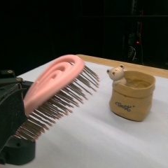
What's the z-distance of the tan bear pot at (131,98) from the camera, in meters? Close to 0.270 m.
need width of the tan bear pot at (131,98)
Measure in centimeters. Approximately 7.3 cm.
